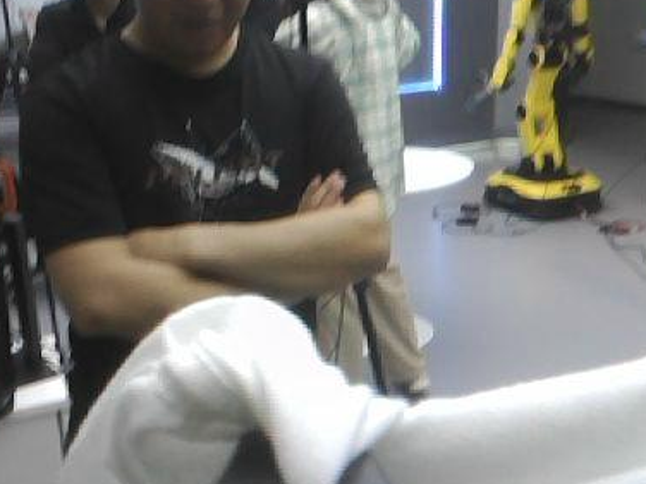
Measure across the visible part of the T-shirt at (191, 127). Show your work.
True size ≈ 43.3 cm
Opposite edges: (21, 154), (347, 104)
Size in the image = √((347 − 21)² + (154 − 104)²) = 330 px
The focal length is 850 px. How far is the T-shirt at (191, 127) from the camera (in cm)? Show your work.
Depth = focal length × true size / size in the image = 850 × 43.3 / 330 = 111.5 cm
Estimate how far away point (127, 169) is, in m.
1.049
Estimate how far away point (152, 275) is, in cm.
98.3
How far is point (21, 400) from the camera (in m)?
1.943
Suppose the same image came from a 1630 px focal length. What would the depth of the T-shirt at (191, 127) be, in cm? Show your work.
Depth = focal length × true size / size in the image = 1630 × 43.3 / 330 = 213.9 cm
